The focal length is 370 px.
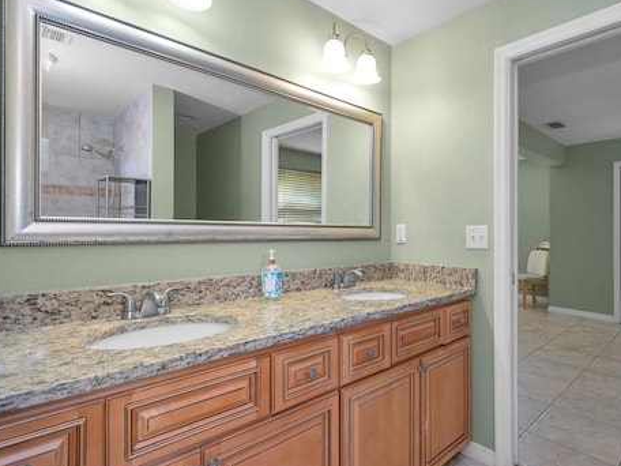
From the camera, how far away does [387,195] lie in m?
2.27

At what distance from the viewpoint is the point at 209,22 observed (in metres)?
1.62

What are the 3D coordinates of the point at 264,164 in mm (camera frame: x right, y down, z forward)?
(-200, -317, 1804)

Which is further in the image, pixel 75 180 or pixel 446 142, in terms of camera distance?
pixel 446 142

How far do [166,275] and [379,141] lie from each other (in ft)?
4.61

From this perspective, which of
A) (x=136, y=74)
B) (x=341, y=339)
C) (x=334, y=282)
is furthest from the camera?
(x=334, y=282)

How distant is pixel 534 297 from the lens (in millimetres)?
5467

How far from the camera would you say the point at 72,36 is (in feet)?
4.36

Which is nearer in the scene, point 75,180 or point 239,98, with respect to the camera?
point 75,180

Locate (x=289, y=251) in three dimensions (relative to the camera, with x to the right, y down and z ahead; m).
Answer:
(-0.09, 0.09, 1.82)

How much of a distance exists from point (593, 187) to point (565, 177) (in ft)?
1.28

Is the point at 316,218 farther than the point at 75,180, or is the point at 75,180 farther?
the point at 316,218

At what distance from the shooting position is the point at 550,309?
16.5 ft

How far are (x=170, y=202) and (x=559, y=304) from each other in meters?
5.51

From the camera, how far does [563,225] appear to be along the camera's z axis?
496 centimetres

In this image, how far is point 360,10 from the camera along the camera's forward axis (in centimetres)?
200

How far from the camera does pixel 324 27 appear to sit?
2001 mm

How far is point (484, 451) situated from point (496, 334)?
61cm

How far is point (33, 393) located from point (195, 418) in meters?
0.34

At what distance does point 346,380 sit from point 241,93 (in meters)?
1.27

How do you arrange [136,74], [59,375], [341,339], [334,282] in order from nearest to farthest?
[59,375], [341,339], [136,74], [334,282]

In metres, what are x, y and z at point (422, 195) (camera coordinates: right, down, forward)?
(0.66, -0.21, 2.11)

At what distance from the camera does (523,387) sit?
2621mm
